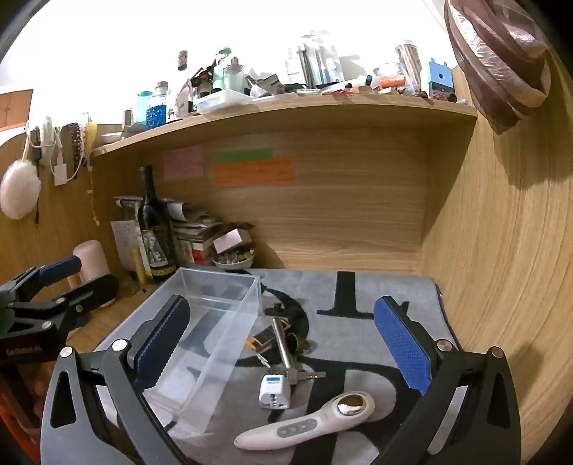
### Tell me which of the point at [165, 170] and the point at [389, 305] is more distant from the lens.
point at [165, 170]

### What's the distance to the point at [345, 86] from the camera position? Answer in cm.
24.1

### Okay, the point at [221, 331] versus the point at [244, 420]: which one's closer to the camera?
point at [244, 420]

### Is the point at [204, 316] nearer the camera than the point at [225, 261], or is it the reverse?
point at [204, 316]

